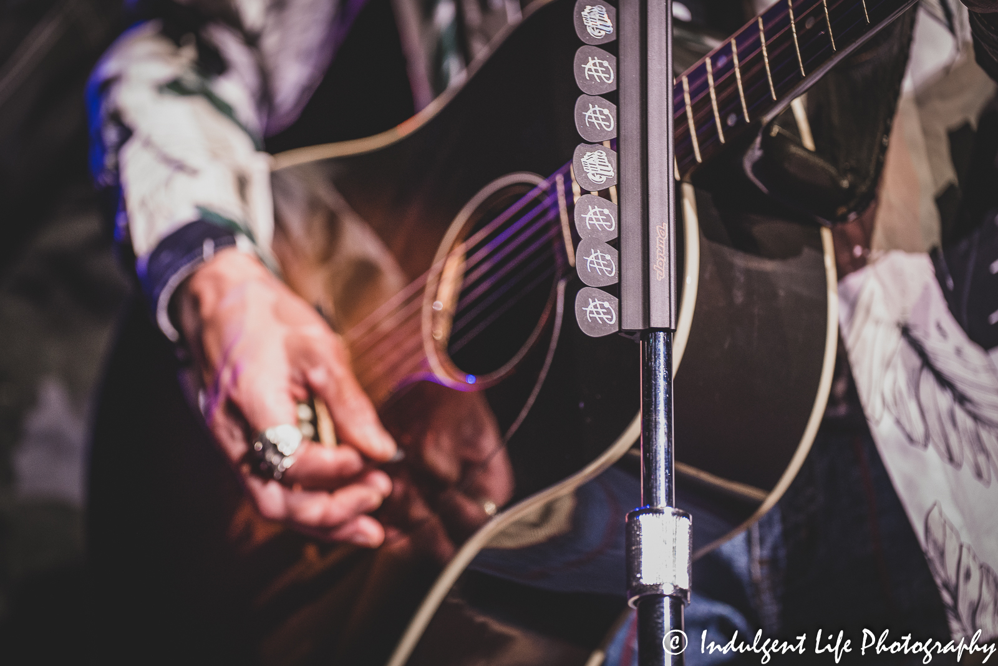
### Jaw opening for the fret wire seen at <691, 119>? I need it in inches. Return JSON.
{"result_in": 0.1}

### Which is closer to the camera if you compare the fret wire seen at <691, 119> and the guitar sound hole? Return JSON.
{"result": "fret wire"}

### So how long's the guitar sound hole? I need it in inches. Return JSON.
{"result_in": 4.2}

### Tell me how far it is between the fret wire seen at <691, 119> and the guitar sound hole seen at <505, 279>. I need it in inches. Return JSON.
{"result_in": 5.2}

